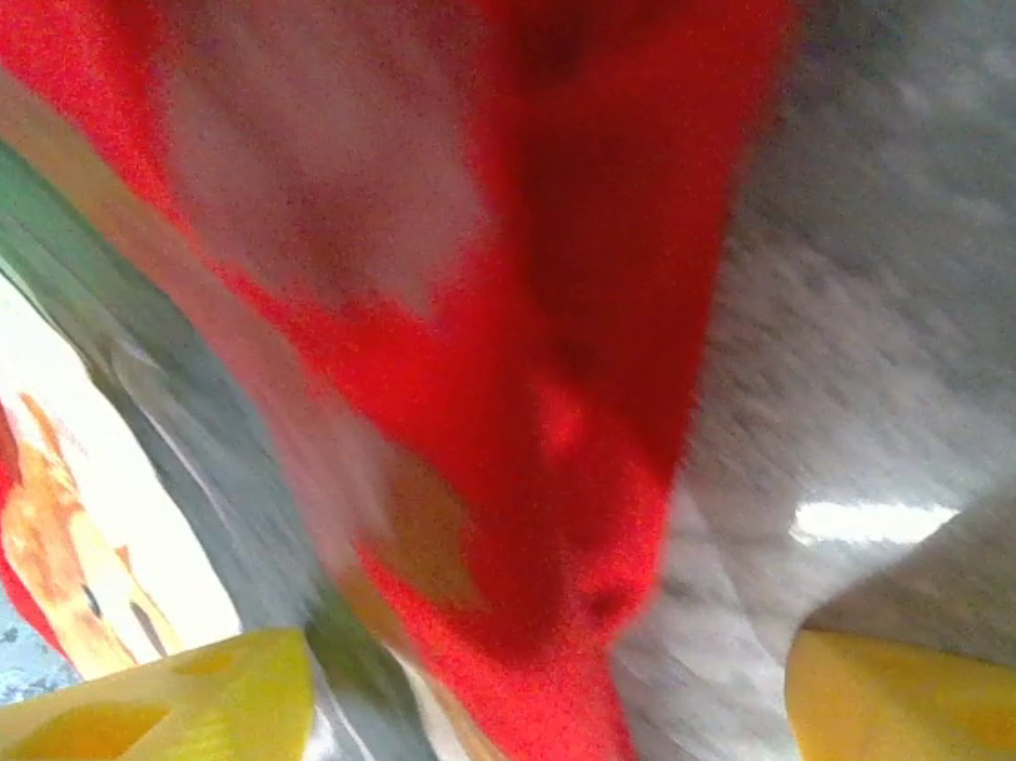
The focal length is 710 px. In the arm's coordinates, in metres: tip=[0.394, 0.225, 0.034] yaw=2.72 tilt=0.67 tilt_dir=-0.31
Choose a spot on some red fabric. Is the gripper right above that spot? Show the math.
Red fabric: at (587, 414)
Spot straight below the gripper: (603, 601)
Offset right in the picture ≈ -0.001 m
Offset up in the picture ≈ 0.032 m
Picture right, in the arm's axes = (cos(yaw), sin(yaw)) = (cos(2.72), sin(2.72)) = (-0.912, 0.409)
Picture up, in the arm's axes = (-sin(yaw), cos(yaw)) = (-0.409, -0.912)
Move = offset right · picture right + offset up · picture up = -0.001 · (-0.912, 0.409) + 0.032 · (-0.409, -0.912) = (-0.012, -0.030) m
New position = tip + move = (0.394, 0.225) + (-0.012, -0.030) = (0.382, 0.195) m
Distance to move = √((-0.012)² + (-0.030)²) = 0.032 m
Lined up (within 0.02 m)? 0.032 ≥ 0.02, so no
